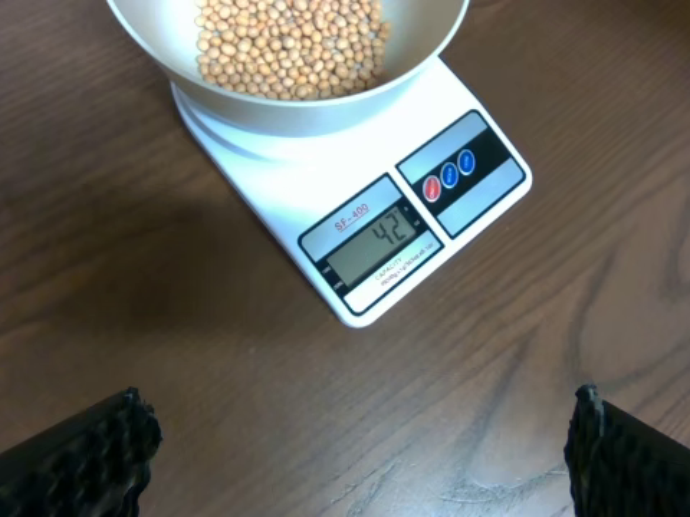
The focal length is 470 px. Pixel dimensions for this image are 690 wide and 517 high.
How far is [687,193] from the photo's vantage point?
31.4cm

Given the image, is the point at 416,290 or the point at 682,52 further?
the point at 682,52

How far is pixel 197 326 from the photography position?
270mm

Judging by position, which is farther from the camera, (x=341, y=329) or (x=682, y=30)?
(x=682, y=30)

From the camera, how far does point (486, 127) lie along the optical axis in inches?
11.40

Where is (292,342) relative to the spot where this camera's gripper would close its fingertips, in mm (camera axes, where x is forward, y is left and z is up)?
(177, 34, -15)

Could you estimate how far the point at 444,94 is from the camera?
0.292m

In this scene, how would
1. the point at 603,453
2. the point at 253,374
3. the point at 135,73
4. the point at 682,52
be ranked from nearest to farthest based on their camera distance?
the point at 603,453 → the point at 253,374 → the point at 135,73 → the point at 682,52

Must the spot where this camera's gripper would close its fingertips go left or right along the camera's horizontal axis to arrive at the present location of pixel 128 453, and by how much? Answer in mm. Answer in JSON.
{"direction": "left", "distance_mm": 47}

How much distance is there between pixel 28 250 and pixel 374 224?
0.199 metres

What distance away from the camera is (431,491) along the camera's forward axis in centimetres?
25.8

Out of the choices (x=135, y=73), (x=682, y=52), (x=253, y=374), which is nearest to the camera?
(x=253, y=374)

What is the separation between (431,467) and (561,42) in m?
0.309

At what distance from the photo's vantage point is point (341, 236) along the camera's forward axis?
26.5cm

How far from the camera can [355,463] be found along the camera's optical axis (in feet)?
0.849

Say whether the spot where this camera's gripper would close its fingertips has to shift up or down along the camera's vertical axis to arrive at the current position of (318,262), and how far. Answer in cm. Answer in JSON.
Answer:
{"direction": "up", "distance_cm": 3.2}

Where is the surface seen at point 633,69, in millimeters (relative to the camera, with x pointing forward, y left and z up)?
(335, -215, 141)

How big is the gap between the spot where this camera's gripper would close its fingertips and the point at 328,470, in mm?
182

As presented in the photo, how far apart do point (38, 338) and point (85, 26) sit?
0.201 metres

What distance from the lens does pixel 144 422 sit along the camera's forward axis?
0.101 meters

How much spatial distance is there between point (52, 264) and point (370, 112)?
200mm

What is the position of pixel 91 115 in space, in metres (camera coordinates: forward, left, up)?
(0.296, 0.158, 0.089)

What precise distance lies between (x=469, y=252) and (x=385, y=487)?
0.482ft

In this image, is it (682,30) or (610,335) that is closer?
(610,335)

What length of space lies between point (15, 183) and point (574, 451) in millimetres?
318

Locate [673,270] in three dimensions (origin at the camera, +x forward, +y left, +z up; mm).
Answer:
(299, -219, -8)

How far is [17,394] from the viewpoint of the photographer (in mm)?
256
